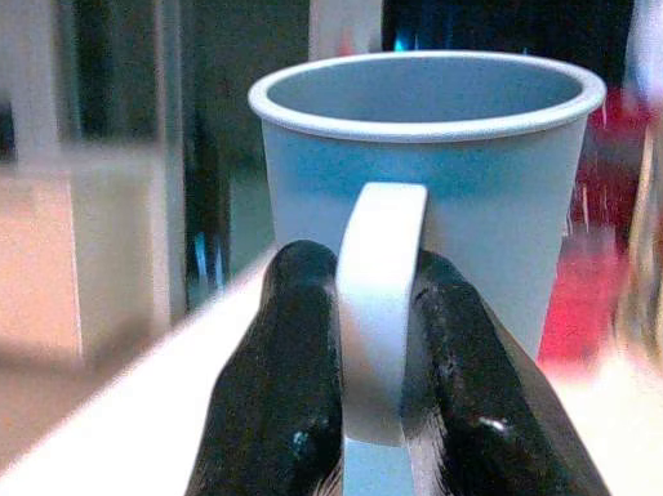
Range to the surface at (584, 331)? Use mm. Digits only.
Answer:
390
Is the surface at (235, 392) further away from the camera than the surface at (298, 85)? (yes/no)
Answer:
No.
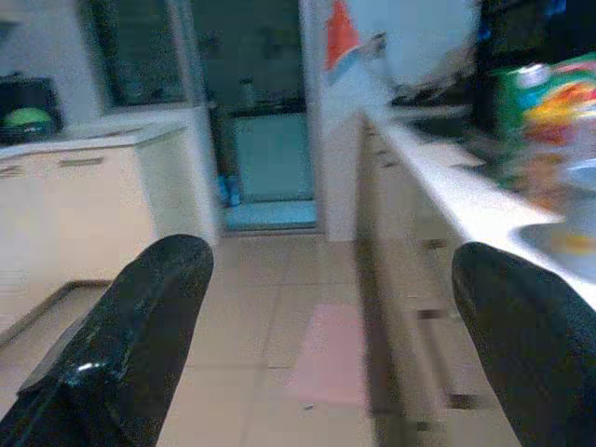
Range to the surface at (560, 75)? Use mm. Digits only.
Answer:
451
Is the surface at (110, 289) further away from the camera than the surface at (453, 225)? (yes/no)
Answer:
No.
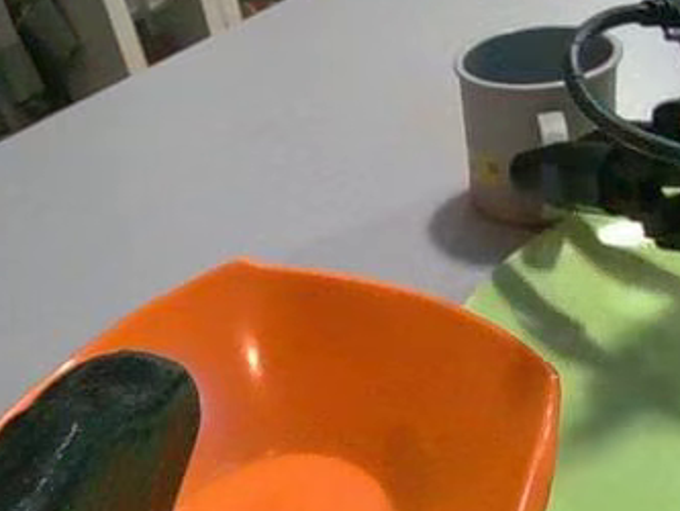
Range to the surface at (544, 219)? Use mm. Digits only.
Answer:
411
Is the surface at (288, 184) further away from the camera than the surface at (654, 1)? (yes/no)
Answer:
Yes.
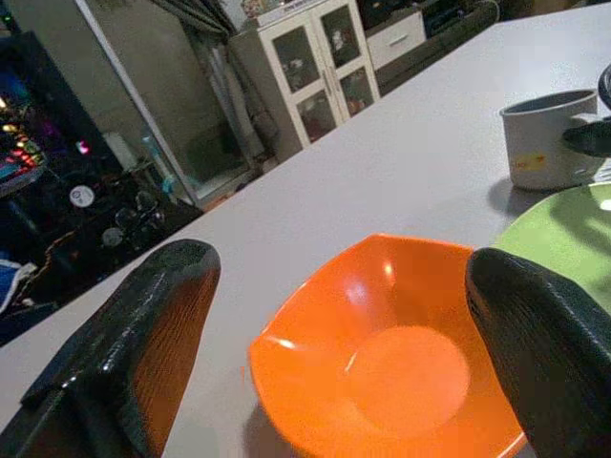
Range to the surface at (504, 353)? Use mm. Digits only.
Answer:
83
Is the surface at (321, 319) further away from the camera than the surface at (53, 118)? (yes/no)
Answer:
No.
